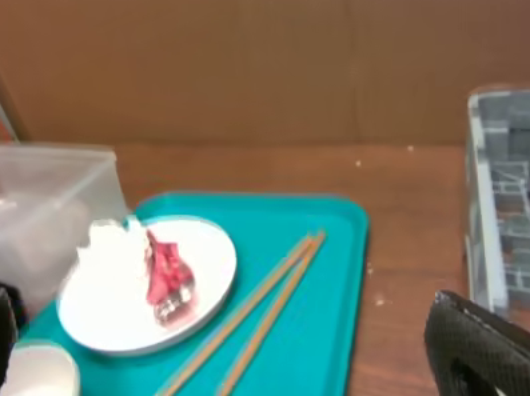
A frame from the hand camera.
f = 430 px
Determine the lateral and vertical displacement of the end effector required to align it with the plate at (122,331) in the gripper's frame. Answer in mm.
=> left by 91; down by 248
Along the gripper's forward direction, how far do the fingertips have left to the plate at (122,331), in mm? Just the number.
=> 226
